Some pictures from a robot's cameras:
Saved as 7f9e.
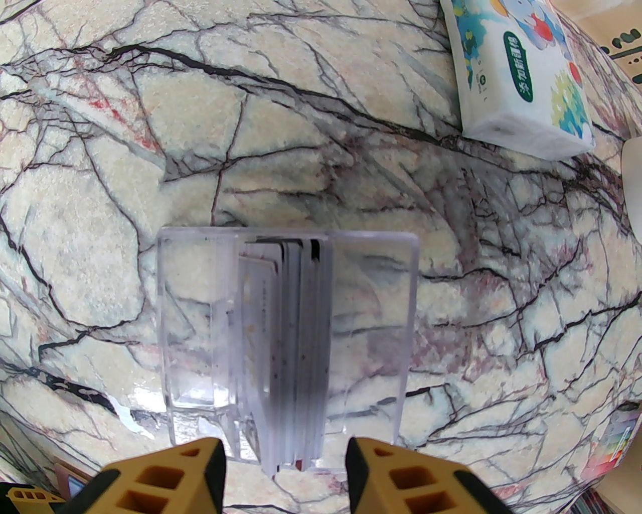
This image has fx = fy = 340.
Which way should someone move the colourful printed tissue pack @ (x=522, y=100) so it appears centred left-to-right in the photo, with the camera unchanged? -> Left.
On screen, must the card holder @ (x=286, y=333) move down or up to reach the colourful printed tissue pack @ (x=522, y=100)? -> Up.
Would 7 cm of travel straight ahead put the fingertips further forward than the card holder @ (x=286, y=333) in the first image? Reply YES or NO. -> YES.
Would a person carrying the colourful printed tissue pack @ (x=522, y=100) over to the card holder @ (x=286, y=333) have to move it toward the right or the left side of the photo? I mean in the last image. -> Left.
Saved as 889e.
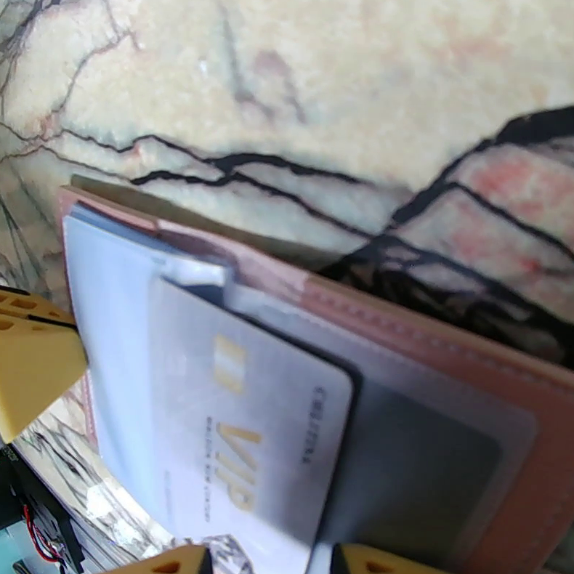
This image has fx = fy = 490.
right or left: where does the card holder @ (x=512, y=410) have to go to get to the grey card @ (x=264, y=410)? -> Left.
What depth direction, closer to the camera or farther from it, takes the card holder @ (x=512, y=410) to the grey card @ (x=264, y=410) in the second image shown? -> Farther.
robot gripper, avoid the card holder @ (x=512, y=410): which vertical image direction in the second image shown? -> Down.
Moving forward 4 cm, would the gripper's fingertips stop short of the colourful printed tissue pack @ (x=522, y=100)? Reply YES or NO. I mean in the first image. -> YES.
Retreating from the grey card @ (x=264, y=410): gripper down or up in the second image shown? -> Down.
